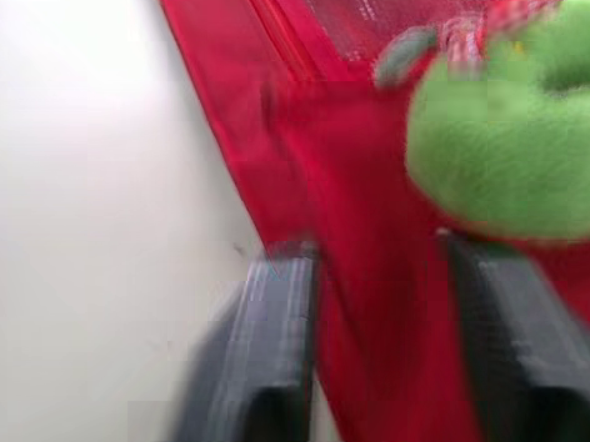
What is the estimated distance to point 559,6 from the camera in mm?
108

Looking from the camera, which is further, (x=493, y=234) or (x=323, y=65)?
(x=323, y=65)

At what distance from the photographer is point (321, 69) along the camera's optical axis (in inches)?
6.64

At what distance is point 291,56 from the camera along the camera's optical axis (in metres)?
0.186

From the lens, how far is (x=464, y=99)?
0.095 m

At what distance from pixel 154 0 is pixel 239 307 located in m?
0.193

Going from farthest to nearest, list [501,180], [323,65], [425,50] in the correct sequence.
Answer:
[323,65] > [425,50] > [501,180]

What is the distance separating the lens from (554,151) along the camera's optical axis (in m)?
0.086

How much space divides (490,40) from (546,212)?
0.134 ft

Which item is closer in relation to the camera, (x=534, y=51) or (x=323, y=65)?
(x=534, y=51)

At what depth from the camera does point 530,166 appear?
0.282 feet

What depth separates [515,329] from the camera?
0.196 feet

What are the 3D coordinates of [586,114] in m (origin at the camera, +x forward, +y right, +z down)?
(0.087, 0.055, -0.020)

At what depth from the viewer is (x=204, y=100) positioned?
0.182 meters

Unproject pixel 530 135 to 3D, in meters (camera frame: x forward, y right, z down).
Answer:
(0.087, 0.044, -0.016)

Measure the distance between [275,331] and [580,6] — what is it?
105mm

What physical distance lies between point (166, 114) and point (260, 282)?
0.124 metres

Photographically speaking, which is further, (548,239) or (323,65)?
(323,65)

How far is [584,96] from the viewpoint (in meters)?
0.091

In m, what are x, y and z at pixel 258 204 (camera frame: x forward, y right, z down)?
(0.138, -0.010, -0.005)

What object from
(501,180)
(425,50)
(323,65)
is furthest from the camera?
(323,65)
